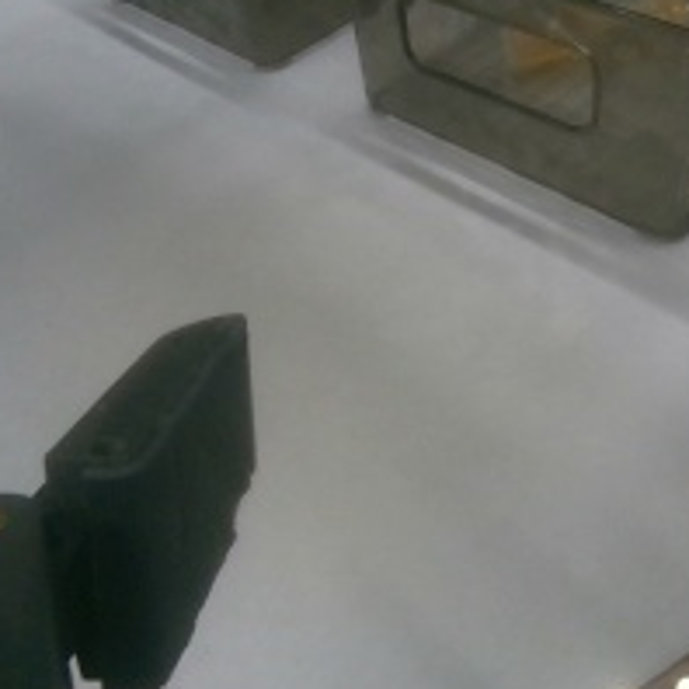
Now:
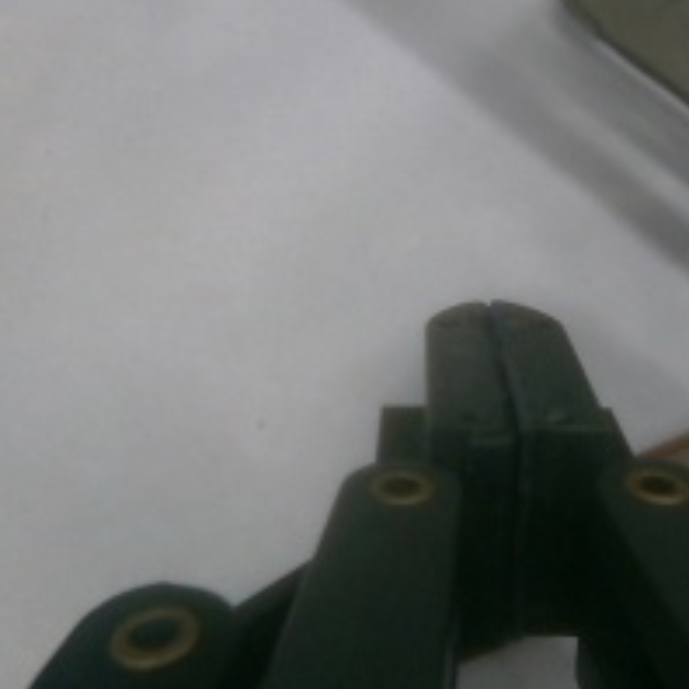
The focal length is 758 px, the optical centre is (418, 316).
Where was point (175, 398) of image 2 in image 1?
[617, 521]
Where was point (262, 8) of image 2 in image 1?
[598, 307]
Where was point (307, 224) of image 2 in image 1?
[665, 421]
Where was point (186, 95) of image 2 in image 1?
[568, 355]
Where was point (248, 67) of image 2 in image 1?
[600, 338]
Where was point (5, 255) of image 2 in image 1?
[485, 448]
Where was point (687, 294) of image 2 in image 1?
out of view
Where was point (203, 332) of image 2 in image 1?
[622, 483]
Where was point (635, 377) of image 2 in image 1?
out of view
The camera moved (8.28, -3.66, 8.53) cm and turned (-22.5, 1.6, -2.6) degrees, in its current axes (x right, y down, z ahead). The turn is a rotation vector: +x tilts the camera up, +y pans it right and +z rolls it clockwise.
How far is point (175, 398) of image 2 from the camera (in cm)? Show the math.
Same point in image 1: (617, 521)
Lens distortion: small
With the camera's turn undone = (617, 521) rotated by (22.5, -1.6, 2.6) degrees = (586, 226)
Parallax in x = 586 − 175 = 411 px
Pixels from centre = 586 − 418 = 168 px
Depth = (focal length × move right − pixels from centre × move ahead) / parallax = (758 × 8.28 − 168 × 8.53) / 411 = (6276.24 − 1433.04) / 411 = 4843.2 / 411 = 11.8 cm
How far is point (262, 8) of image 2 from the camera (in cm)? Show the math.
Same point in image 1: (598, 307)
Lens distortion: small
With the camera's turn undone = (598, 307) rotated by (22.5, -1.6, 2.6) degrees = (597, 1)
Parallax in x = 597 − 262 = 335 px
Pixels from centre = 597 − 418 = 179 px
Depth = (focal length × move right − pixels from centre × move ahead) / parallax = (758 × 8.28 − 179 × 8.53) / 335 = (6276.24 − 1526.87) / 335 = 4749.37 / 335 = 14.2 cm
